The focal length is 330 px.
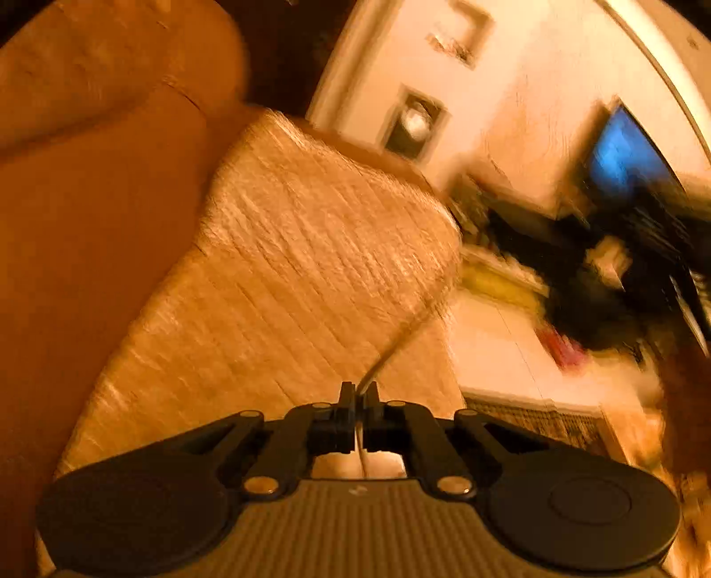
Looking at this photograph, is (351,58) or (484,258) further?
(484,258)

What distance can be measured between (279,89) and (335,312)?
1.621m

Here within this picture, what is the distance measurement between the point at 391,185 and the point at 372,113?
1016 mm

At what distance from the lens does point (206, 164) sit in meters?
0.513

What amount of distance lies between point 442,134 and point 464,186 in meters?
0.292

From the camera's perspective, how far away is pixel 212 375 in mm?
351

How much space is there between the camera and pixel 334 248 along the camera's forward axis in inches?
23.32

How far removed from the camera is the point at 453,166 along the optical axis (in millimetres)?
1576

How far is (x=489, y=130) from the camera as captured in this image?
59.08 inches

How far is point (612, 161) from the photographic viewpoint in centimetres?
143.3

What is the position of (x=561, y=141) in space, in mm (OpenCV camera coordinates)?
(1209, -998, 1506)

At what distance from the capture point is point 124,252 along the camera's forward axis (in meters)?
0.326

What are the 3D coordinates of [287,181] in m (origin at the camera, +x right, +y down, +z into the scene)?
(-0.130, -0.234, 0.563)

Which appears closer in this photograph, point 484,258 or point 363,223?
point 363,223

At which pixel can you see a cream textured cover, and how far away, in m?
(285, 248), 0.571 m

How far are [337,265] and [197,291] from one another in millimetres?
258

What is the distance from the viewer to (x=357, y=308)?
56.1 centimetres

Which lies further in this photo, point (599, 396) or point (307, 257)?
point (599, 396)

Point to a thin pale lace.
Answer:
(400,338)

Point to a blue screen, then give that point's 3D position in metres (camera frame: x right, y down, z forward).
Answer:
(622, 155), at (1.654, -0.960, 1.388)
